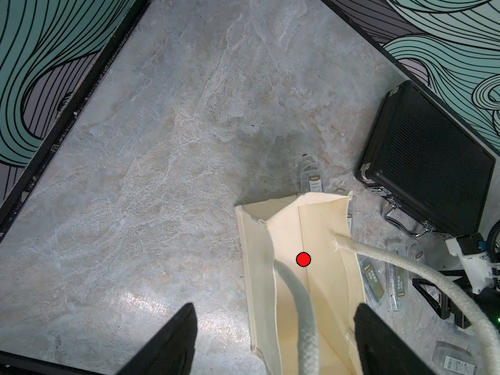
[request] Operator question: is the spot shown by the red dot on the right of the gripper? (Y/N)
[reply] Y
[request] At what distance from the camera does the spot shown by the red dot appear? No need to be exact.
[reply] 38 centimetres
